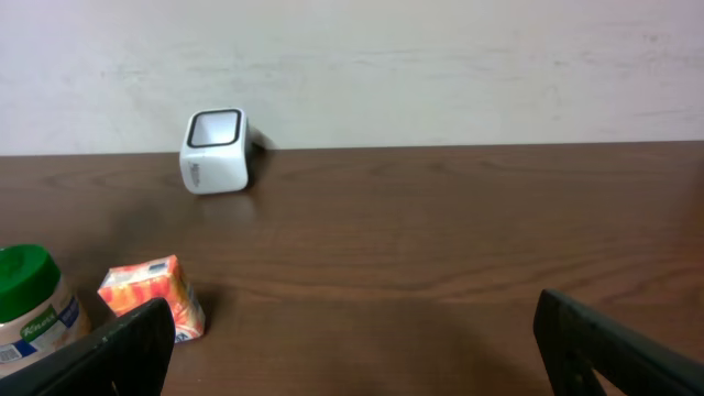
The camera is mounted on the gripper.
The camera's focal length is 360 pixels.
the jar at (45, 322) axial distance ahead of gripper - 125 mm.
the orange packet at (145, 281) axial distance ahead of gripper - 133 mm.
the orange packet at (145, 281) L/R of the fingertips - Left.
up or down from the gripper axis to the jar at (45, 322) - Down.
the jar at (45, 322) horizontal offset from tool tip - 225 mm left.
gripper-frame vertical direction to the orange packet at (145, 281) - Down.
